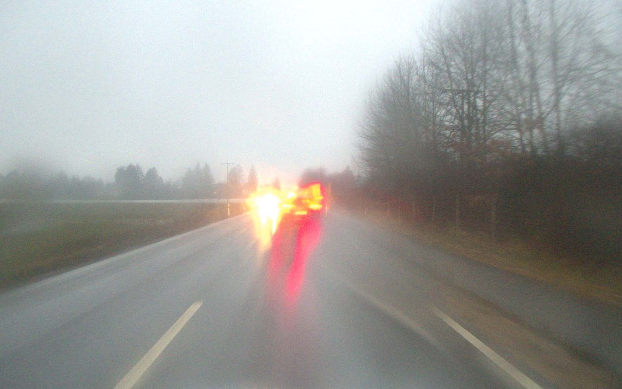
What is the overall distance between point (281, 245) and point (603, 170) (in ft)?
39.6

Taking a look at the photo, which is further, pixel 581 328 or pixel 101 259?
pixel 101 259

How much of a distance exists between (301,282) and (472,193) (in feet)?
26.2

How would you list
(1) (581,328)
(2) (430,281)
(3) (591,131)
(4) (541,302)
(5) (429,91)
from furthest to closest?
(5) (429,91) > (3) (591,131) > (2) (430,281) > (4) (541,302) > (1) (581,328)

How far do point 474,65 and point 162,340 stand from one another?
19.3m

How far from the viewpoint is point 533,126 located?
18.7 m

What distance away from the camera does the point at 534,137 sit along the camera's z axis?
23.3 metres

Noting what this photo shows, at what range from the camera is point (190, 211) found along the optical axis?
6171cm

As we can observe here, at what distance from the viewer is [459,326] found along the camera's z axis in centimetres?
693

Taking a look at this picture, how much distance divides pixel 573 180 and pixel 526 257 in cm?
313

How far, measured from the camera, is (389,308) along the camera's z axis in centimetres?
781

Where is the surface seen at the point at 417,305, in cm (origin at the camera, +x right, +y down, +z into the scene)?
(160, 158, 852)

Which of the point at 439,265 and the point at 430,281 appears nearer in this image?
the point at 430,281

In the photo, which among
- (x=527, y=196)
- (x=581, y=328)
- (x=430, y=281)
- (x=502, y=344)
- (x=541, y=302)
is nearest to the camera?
(x=502, y=344)

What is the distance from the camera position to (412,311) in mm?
7684

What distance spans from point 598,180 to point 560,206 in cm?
123

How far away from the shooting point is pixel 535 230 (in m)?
19.7

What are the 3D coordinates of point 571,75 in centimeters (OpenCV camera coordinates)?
(794, -343, 1735)

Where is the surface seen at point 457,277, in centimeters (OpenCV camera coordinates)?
(302, 162, 1170)

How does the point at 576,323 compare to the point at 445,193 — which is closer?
the point at 576,323

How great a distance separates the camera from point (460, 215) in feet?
93.2

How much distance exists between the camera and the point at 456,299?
30.9 ft

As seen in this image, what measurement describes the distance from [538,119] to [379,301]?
15.0 metres
